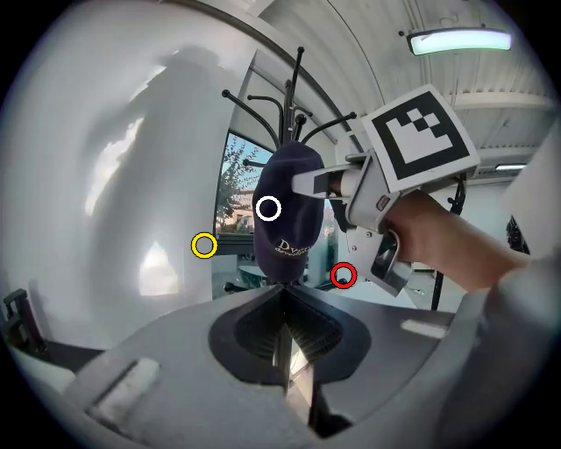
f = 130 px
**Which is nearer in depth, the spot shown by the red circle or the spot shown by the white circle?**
The spot shown by the white circle.

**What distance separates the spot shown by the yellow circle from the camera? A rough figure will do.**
39 centimeters.

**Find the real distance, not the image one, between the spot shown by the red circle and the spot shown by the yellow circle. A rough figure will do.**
168 centimeters.

